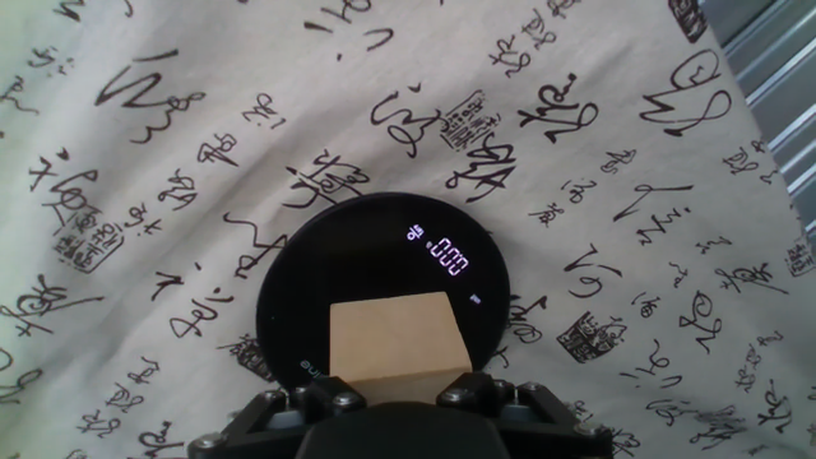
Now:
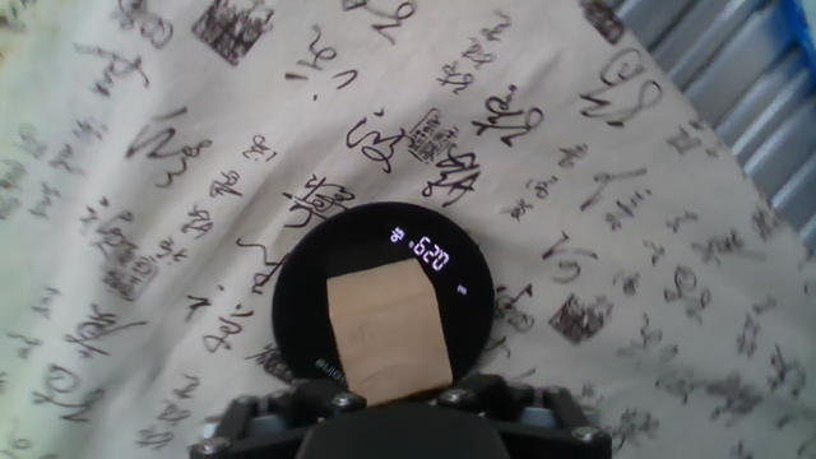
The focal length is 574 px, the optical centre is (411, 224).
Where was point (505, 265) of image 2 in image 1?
[523, 274]
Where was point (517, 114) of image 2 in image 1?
[570, 107]
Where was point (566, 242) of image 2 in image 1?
[593, 256]
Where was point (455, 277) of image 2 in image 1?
[471, 284]
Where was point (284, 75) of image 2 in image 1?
[304, 23]
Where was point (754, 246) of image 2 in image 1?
[781, 280]
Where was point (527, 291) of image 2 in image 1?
[540, 303]
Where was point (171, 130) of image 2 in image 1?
[156, 76]
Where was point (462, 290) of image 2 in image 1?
[475, 299]
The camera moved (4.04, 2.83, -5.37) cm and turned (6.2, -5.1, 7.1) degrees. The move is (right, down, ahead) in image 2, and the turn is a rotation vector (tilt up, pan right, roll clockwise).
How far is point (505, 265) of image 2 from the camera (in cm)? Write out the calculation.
Match in image 1: (523, 274)
Lens distortion: small
Corrected for the turn = (523, 274) rotated by (-6.2, 5.1, -7.1) degrees = (589, 321)
Shift in x = 589 - 505 = 84 px
Pixels from centre = 589 - 411 = 178 px
Depth = (focal length × move right - pixels from centre × move ahead) / shift = (574 × 4.04 - 178 × (-5.37)) / 84 = (2318.96 - (-955.86)) / 84 = 3274.82 / 84 = 39.0 cm
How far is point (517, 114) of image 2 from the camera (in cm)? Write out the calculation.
Match in image 1: (570, 107)
Lens distortion: small
Corrected for the turn = (570, 107) rotated by (-6.2, 5.1, -7.1) degrees = (611, 146)
Shift in x = 611 - 517 = 94 px
Pixels from centre = 611 - 411 = 200 px
Depth = (focal length × move right - pixels from centre × move ahead) / shift = (574 × 4.04 - 200 × (-5.37)) / 94 = (2318.96 - (-1074)) / 94 = 3392.96 / 94 = 36.1 cm
